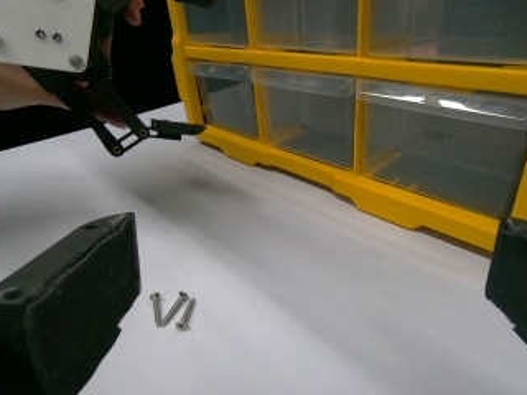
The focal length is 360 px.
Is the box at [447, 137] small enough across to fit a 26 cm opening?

yes

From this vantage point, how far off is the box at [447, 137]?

23.7 cm

